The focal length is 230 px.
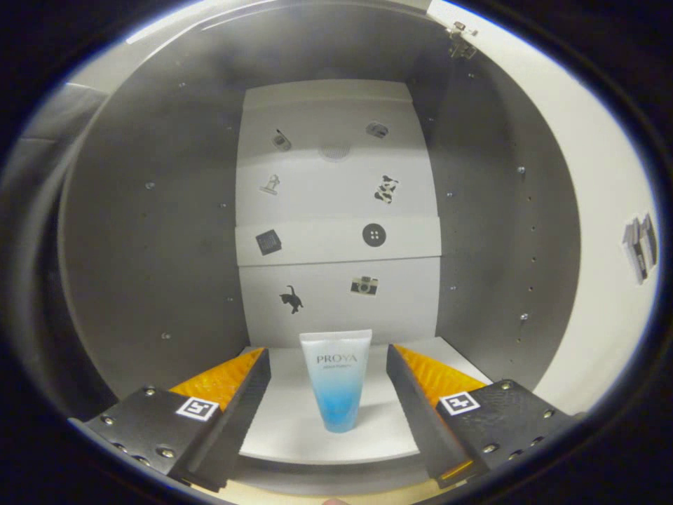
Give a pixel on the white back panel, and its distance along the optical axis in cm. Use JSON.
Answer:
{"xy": [334, 231], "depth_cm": 36.0}

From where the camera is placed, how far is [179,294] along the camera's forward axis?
0.197 metres

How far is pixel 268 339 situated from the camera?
36.0 cm

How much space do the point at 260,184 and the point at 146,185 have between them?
0.744 feet

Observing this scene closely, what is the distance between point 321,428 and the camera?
0.495ft

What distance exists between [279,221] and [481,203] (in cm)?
29.6

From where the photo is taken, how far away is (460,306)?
0.288 m

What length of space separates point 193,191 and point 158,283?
0.440 ft

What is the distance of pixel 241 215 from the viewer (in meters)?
0.358

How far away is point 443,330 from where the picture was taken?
0.336 meters

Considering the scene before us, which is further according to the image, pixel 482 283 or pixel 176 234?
pixel 482 283

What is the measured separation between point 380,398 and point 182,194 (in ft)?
1.107

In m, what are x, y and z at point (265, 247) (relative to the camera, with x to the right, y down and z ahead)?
(-0.114, -0.009, 0.358)

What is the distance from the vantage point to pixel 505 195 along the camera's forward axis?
185 millimetres

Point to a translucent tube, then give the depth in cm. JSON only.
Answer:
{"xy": [336, 379], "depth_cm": 13.8}

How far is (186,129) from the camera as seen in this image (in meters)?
0.191

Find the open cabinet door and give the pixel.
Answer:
(604,231)

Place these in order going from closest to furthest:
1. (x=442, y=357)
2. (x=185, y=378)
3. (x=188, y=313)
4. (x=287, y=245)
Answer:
(x=185, y=378) < (x=188, y=313) < (x=442, y=357) < (x=287, y=245)

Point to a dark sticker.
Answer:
(641, 245)

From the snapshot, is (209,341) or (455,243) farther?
(455,243)

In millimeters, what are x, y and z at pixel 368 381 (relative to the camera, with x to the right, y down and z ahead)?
(40, 179, 237)
